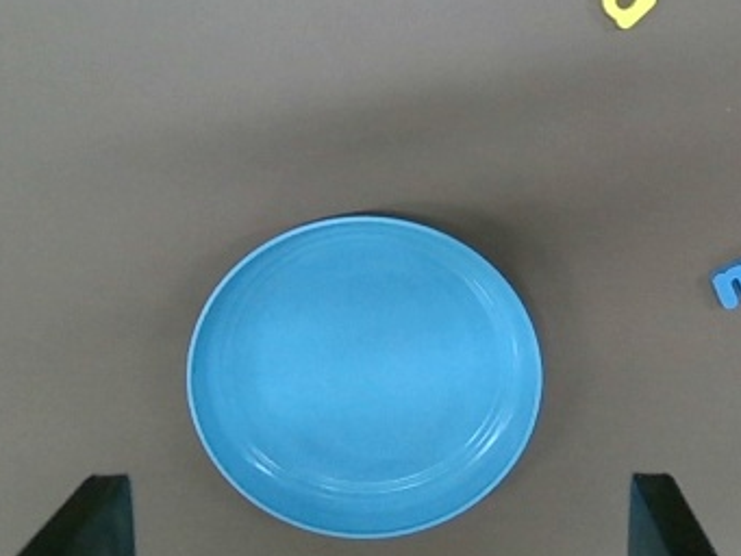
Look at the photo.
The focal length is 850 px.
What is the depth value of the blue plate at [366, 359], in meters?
0.487 m

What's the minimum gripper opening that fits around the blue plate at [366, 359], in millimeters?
197 mm

